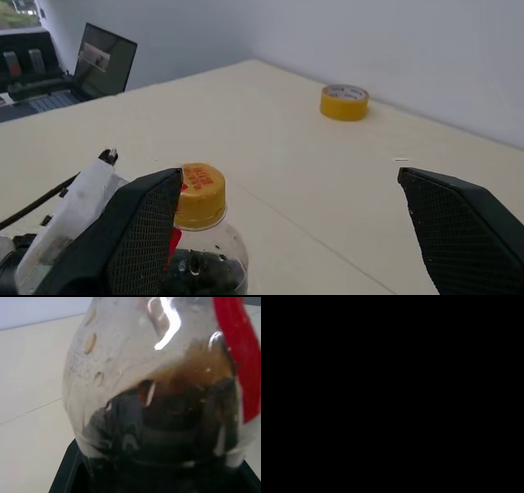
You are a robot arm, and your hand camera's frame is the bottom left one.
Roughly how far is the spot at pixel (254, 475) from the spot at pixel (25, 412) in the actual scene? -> It comes to 0.211 m.
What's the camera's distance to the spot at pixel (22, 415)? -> I'd say 0.183 m.
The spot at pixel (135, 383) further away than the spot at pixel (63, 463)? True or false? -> true
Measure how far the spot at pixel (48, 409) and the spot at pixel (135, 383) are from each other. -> About 0.119 m, straight-line.
